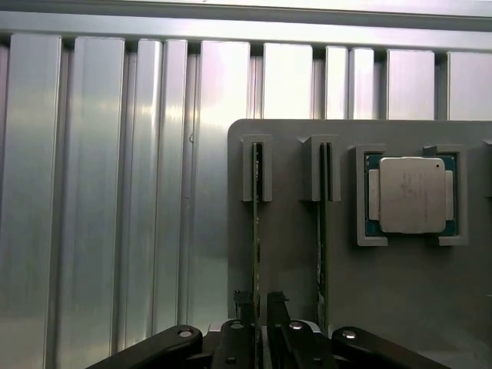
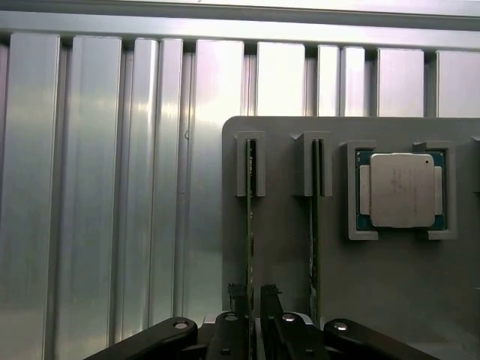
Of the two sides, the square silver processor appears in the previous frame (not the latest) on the right.
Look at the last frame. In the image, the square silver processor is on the right.
